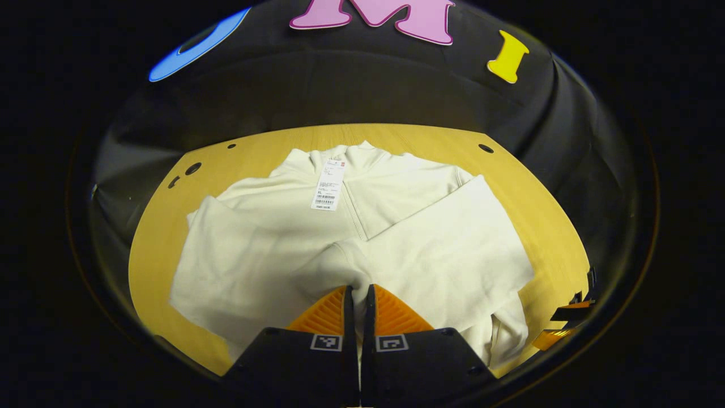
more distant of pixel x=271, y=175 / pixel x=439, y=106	Pixel x=439, y=106
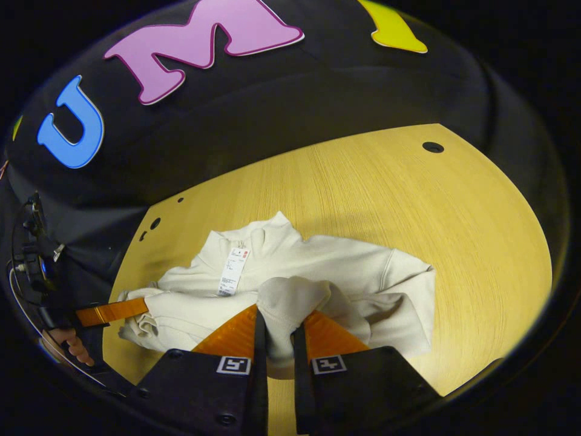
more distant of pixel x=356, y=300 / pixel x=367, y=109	Pixel x=367, y=109
